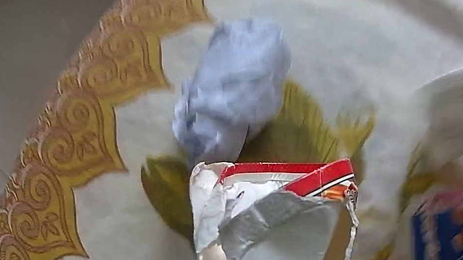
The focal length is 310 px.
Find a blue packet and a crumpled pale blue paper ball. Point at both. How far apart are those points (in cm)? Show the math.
Blue packet: at (457, 255), depth ≈ 15.5 cm
Crumpled pale blue paper ball: at (234, 92), depth ≈ 13.6 cm
Offset across the image ≈ 15.6 cm
Depth offset = 15.5 − 13.6 = 1.9 cm
Total distance = √(offset across the image² + depth offset²) = √(15.6² + 1.9²) = 15.7 cm
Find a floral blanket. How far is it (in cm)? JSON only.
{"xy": [378, 14], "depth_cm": 20.7}
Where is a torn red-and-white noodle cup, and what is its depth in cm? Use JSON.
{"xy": [274, 236], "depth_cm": 7.4}
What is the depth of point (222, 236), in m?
0.07
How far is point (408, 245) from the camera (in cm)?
16.5
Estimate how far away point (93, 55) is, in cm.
18.8
